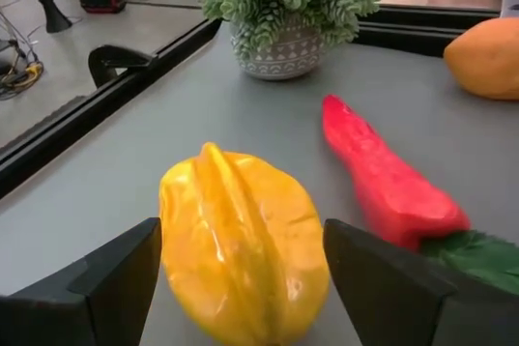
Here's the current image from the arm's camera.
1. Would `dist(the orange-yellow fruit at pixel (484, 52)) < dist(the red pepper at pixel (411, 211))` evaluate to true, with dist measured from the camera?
no
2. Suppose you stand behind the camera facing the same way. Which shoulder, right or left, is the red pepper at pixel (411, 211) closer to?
right
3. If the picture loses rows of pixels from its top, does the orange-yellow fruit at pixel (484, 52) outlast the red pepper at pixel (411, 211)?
no
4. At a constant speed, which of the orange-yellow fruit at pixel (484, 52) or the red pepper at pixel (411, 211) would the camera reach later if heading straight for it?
the orange-yellow fruit
